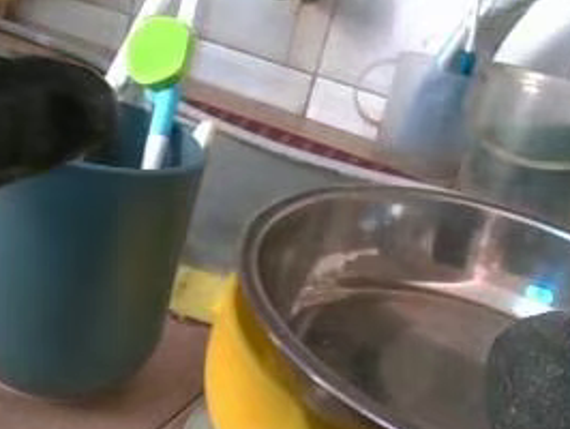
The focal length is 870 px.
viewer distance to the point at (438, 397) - 24.9 centimetres.
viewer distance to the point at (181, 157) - 30.3 centimetres.
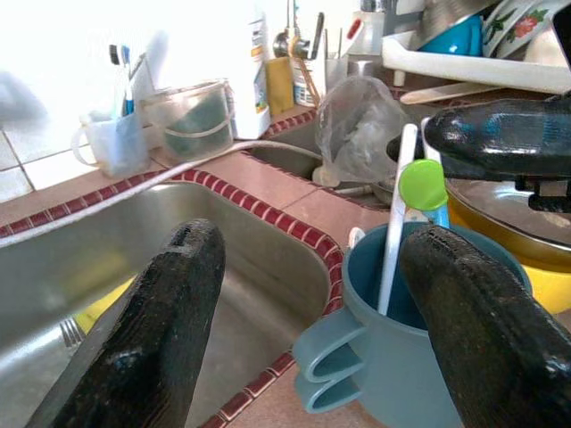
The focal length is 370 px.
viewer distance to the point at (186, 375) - 7.0 centimetres.
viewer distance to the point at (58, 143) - 45.1 centimetres.
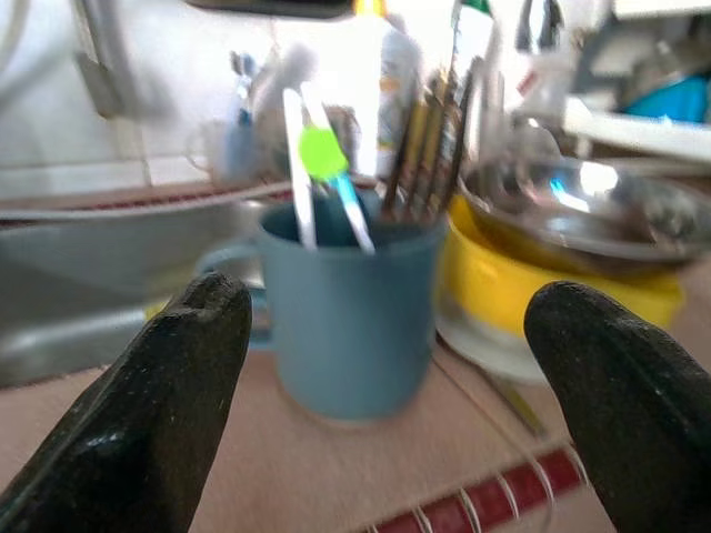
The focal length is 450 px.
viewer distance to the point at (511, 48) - 74.8 centimetres.
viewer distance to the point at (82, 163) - 55.0 centimetres.
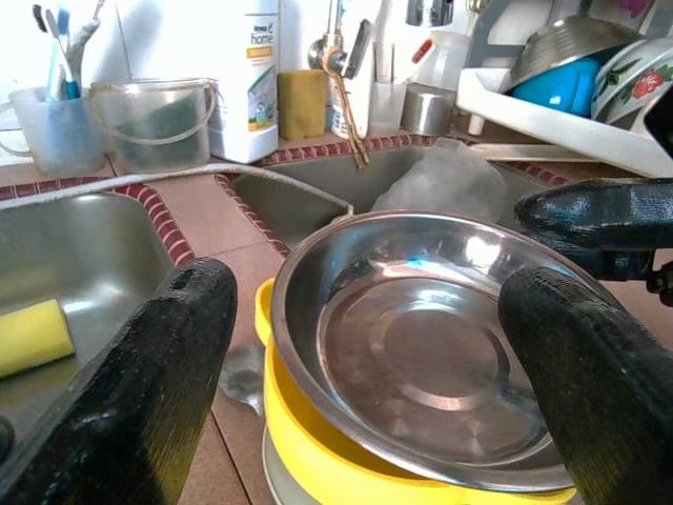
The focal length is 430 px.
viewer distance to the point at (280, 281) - 17.8 centimetres.
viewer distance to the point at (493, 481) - 11.4 centimetres.
